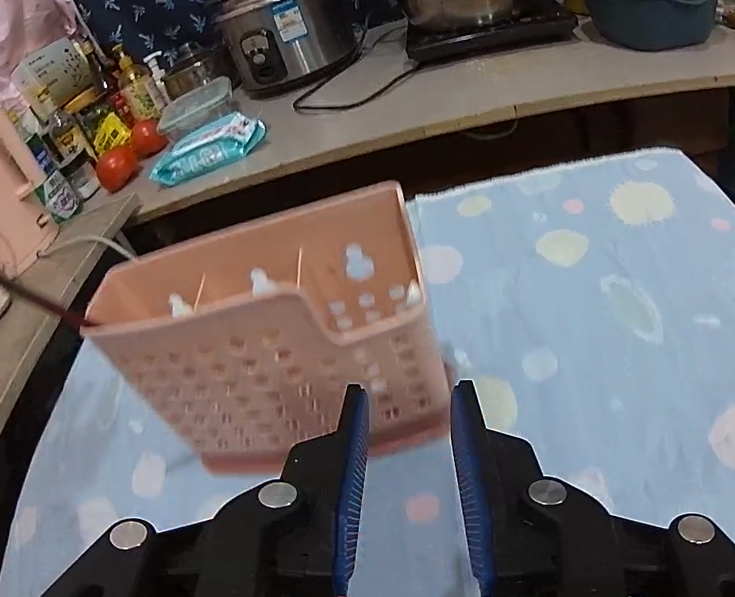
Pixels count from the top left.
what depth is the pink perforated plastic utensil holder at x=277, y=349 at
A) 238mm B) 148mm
A
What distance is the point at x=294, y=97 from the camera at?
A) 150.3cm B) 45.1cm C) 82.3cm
C
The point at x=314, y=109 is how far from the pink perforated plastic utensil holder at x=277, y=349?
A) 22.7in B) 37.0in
A
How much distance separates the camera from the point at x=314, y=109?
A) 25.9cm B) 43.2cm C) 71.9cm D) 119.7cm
C
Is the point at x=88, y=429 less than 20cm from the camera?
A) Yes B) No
B
